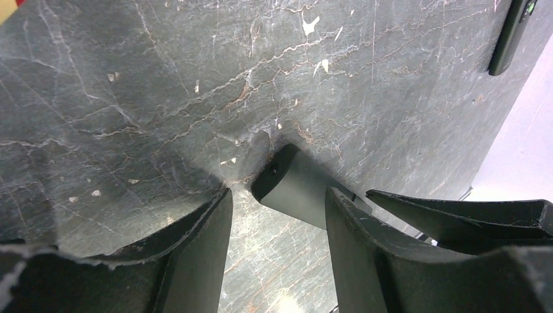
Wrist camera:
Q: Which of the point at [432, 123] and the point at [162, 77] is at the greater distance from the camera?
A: The point at [432, 123].
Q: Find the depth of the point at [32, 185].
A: Approx. 9.2 cm.
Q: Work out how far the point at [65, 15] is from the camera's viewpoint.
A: Approx. 7.8 cm.
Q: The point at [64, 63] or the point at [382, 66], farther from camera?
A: The point at [382, 66].
